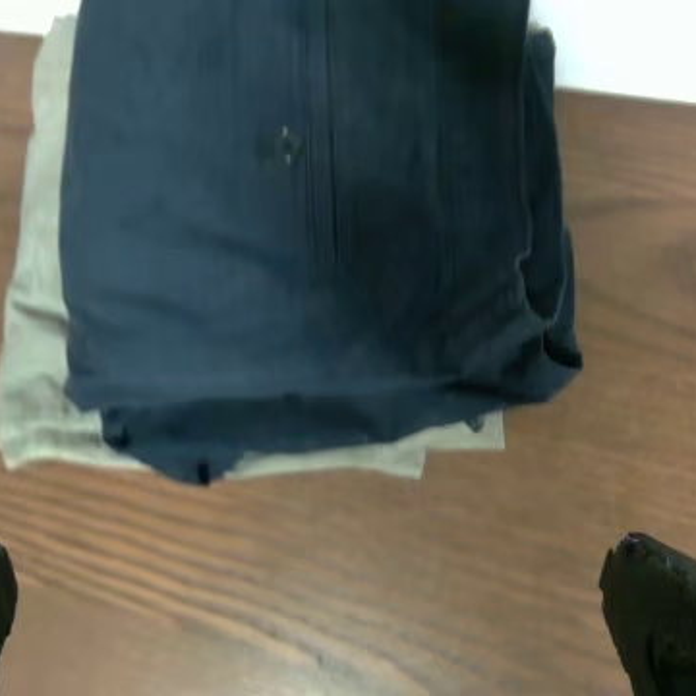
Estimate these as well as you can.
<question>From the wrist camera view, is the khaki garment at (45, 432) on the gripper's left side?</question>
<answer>Yep</answer>
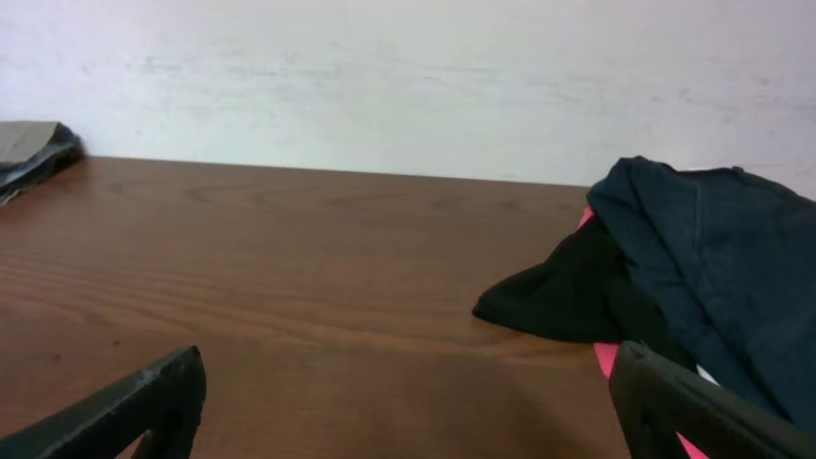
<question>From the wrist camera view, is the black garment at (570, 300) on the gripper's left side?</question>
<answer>Nope</answer>
